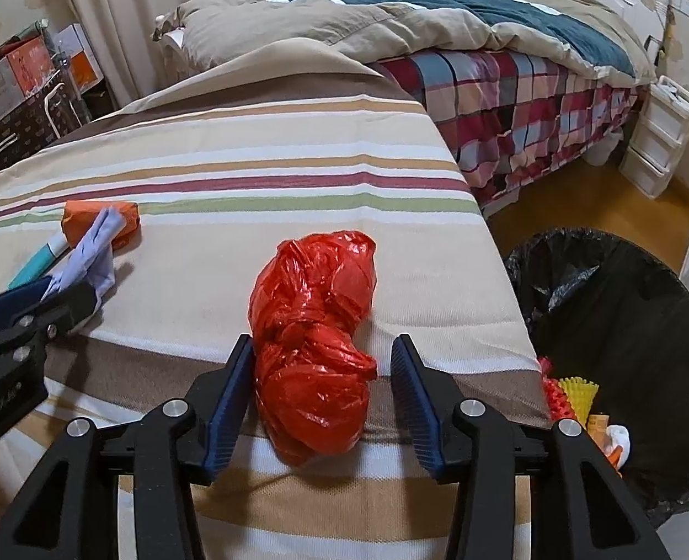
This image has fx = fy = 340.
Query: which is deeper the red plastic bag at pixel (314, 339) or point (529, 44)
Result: point (529, 44)
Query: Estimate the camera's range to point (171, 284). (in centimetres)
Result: 15.7
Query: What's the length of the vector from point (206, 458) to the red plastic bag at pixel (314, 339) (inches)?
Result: 1.9
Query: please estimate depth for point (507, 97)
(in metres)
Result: 0.538
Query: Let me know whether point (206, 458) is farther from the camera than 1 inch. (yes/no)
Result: yes
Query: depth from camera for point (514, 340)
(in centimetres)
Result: 13.2
